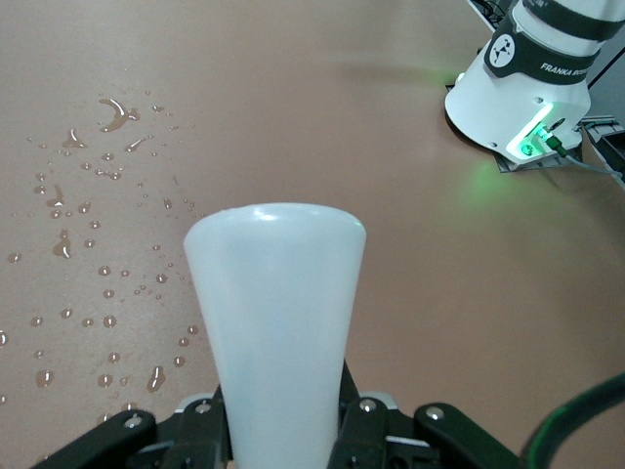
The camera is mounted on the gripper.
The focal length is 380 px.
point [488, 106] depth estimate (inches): 20
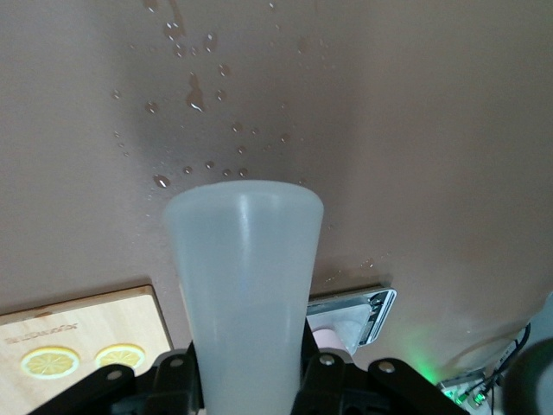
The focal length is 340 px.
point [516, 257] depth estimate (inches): 24
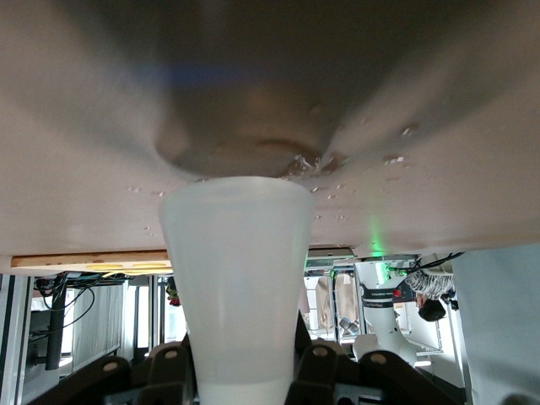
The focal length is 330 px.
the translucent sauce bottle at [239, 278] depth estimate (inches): 5
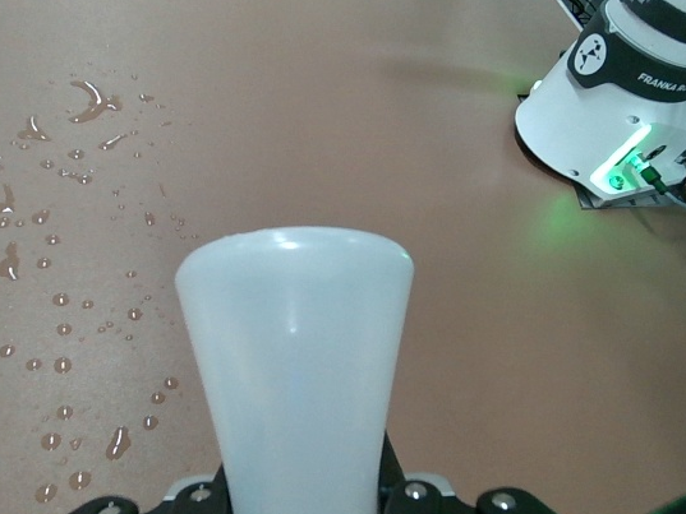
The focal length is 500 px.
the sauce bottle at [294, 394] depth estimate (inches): 5
